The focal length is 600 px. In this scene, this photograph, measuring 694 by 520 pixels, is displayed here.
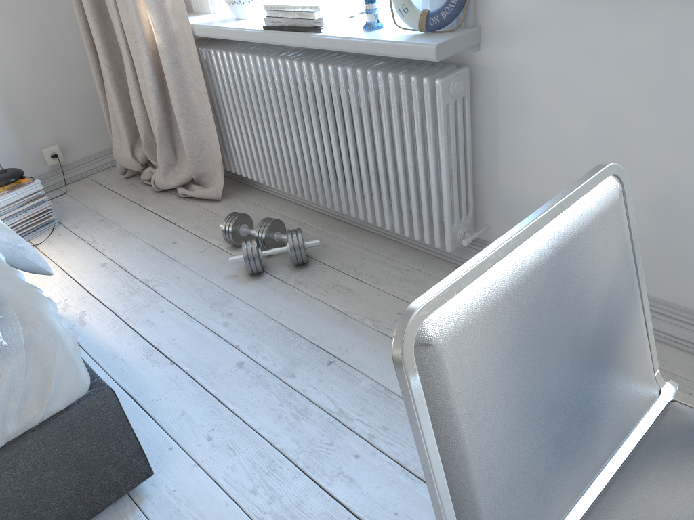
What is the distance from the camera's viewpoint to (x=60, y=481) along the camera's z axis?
1234 millimetres

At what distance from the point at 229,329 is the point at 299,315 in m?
0.23

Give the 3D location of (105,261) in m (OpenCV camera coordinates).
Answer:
(-0.96, -0.04, 2.38)

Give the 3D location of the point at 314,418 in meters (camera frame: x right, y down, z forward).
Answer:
(-0.08, 0.37, 1.52)

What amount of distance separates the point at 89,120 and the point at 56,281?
1.23m

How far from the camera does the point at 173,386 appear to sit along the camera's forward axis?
170cm

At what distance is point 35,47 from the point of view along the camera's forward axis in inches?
114

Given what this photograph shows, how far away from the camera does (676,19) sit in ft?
4.10

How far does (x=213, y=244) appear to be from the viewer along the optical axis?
7.82ft

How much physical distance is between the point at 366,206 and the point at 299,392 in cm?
75

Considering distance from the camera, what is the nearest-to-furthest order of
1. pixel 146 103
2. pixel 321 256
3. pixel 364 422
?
pixel 364 422 < pixel 321 256 < pixel 146 103

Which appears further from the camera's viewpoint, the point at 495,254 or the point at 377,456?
the point at 377,456

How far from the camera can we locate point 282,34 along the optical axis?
1.91 metres

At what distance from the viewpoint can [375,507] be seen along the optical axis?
1284 millimetres

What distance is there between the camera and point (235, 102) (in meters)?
2.39

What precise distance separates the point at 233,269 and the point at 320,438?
911mm

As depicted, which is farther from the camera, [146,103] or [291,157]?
[146,103]

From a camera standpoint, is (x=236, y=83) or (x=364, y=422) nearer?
(x=364, y=422)

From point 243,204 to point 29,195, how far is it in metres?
0.93

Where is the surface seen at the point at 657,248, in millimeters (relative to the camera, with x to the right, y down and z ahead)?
(787, -56, 1522)

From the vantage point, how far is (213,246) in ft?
7.78

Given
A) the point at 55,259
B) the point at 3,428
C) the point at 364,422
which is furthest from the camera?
the point at 55,259

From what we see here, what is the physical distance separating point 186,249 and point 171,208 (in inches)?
16.9
